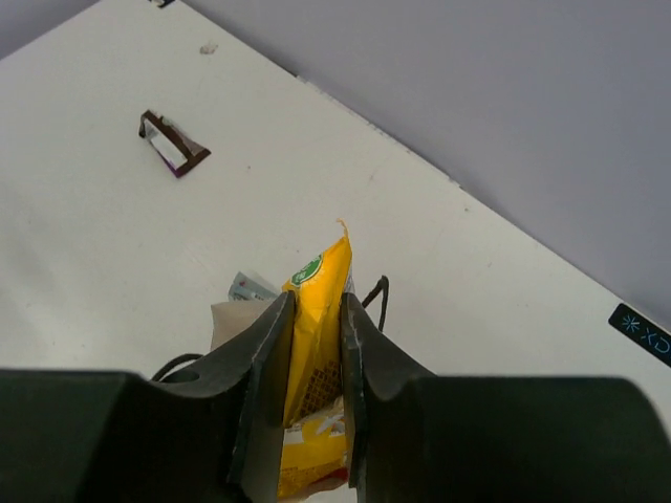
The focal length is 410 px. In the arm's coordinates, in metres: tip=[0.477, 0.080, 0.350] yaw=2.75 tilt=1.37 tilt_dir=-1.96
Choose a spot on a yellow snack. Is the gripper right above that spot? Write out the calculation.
Yellow snack: pixel (312, 387)
Going straight down, the gripper lands at: (318, 303)
Offset right in the picture: about 0.000 m
Offset up in the picture: about -0.031 m
Picture right, in the arm's axes = (cos(yaw), sin(yaw)) = (cos(2.75), sin(2.75)) = (-0.924, 0.382)
Picture up, in the arm's axes = (-sin(yaw), cos(yaw)) = (-0.382, -0.924)
Move = offset right * picture right + offset up * picture up = 0.000 * (-0.924, 0.382) + (-0.031) * (-0.382, -0.924) = (0.012, 0.029) m
New position = tip + move = (0.477, 0.080) + (0.012, 0.029) = (0.489, 0.109) m
Length of the move = sqrt(0.012^2 + 0.029^2) = 0.031 m
Lined up (within 0.02 m)? 0.031 >= 0.02, so no
